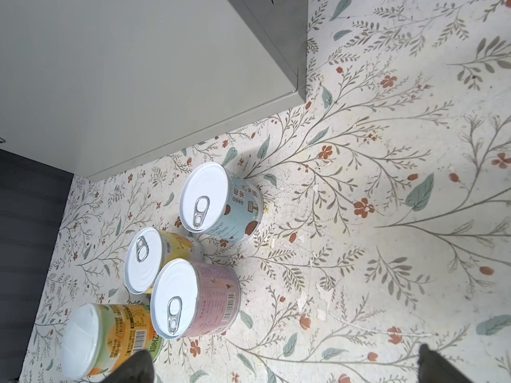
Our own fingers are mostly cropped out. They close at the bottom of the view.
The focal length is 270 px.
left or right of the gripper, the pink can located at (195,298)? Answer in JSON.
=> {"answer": "left"}
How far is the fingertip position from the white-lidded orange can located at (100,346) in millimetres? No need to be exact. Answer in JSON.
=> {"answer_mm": 298}
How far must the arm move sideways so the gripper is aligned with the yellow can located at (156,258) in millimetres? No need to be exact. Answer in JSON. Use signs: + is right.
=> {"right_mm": -148}
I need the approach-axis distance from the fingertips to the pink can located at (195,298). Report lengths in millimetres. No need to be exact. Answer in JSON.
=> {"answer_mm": 134}
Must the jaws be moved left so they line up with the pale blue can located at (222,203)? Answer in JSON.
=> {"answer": true}
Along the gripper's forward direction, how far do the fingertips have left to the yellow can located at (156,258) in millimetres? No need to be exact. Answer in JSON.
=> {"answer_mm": 195}
